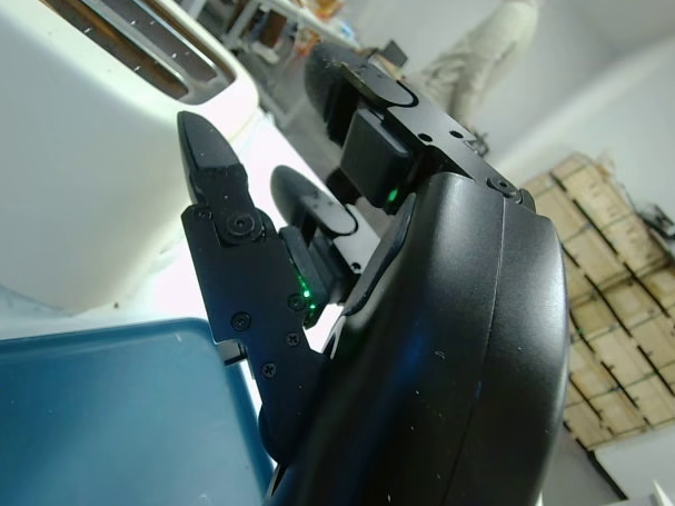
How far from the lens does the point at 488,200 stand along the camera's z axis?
74 mm

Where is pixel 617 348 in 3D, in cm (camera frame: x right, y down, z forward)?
(230.2, 78.6, 277.5)

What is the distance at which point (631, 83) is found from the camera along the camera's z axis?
2776mm

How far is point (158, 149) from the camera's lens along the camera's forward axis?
0.140m

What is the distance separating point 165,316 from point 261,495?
148 millimetres

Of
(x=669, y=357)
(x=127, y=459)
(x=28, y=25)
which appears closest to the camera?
(x=28, y=25)

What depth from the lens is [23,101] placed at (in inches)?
4.81

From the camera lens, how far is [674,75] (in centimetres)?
262.4

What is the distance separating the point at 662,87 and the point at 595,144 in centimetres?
61.7

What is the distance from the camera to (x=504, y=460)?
50mm

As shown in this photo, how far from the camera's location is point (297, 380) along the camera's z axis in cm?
6.7

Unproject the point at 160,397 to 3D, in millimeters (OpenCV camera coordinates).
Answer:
(-117, 96, 219)

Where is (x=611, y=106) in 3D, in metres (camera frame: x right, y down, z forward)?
(2.349, -1.261, 2.877)

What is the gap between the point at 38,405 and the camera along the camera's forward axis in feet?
0.567

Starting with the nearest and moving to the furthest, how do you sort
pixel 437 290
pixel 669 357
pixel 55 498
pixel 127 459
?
pixel 437 290, pixel 55 498, pixel 127 459, pixel 669 357

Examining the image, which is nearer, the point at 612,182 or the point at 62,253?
the point at 62,253

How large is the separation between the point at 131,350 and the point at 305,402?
209mm

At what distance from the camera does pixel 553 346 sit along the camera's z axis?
59 mm

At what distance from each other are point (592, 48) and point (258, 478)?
4.241m

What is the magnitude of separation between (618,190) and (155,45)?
345.1cm

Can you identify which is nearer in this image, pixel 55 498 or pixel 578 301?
pixel 55 498

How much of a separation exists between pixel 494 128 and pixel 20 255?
4.082m

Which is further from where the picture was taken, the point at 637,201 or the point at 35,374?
the point at 637,201
